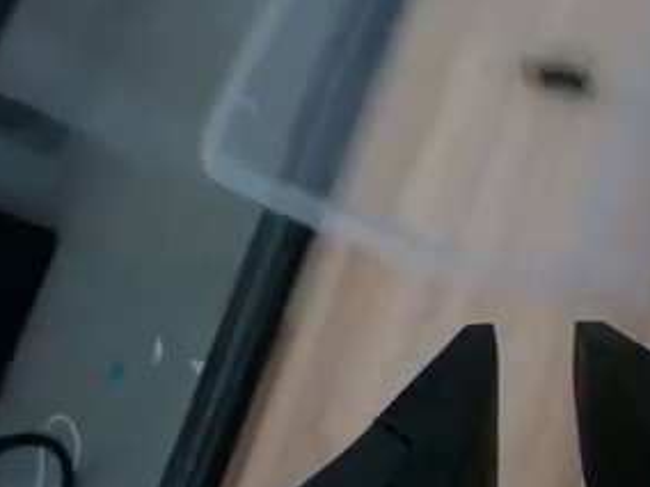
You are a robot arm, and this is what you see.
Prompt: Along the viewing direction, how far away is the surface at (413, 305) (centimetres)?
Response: ~49.5 centimeters

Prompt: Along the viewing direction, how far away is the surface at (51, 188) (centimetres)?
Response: ~271.1 centimeters

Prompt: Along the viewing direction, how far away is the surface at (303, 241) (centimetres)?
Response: ~57.3 centimeters

